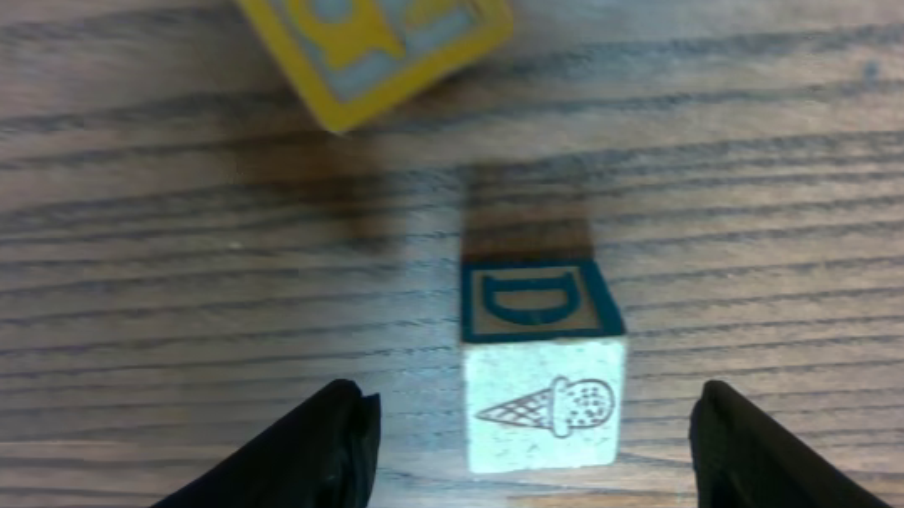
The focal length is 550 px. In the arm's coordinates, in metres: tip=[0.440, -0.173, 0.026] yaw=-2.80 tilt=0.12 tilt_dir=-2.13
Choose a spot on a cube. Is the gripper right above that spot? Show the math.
Cube: at (540, 317)
Going straight down, the gripper lands at: (509, 406)
Gap right in the image ≈ 0.007 m
Gap up in the image ≈ 0.013 m
Image right, in the arm's axes = (cos(yaw), sin(yaw)) = (cos(-2.80), sin(-2.80)) = (-0.942, -0.335)
Image up, in the arm's axes = (-sin(yaw), cos(yaw)) = (0.335, -0.942)
Move = gap right × image right + gap up × image up = 0.007 × (-0.942, -0.335) + 0.013 × (0.335, -0.942) = (-0.002, -0.015) m
New position = tip + move = (0.440, -0.173) + (-0.002, -0.015) = (0.438, -0.188) m
Length of the move = √((-0.002)² + (-0.015)²) = 0.015 m
Lined up (within 0.02 m)? 0.015 < 0.02, so yes
